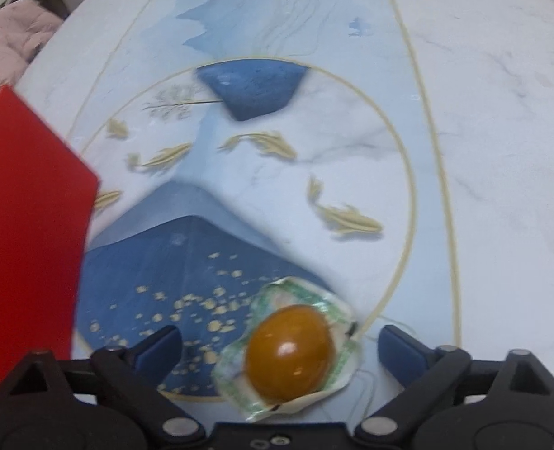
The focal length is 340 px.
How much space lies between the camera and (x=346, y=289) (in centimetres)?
16.4

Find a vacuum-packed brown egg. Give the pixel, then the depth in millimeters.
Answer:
[288, 359], 120 millimeters

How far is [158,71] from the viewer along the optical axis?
0.263 metres

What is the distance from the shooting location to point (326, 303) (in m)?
0.144

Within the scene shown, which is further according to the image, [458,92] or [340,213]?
[458,92]

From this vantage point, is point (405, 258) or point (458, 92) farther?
point (458, 92)

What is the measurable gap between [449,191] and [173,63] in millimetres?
244

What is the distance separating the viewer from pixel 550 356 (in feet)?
0.421

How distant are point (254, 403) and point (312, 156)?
141 mm

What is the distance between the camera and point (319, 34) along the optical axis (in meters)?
0.253

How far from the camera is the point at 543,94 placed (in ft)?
0.659

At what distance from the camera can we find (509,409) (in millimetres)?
50

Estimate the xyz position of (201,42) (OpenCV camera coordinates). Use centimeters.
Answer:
(-7.0, -16.9, 27.2)

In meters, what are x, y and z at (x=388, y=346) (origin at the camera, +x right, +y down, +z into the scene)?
(0.042, 0.046, 0.117)

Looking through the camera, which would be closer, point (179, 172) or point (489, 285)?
point (489, 285)

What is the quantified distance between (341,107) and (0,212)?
0.697 feet

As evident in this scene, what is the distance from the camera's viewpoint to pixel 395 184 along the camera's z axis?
0.184m

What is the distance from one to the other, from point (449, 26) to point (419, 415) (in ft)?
1.063
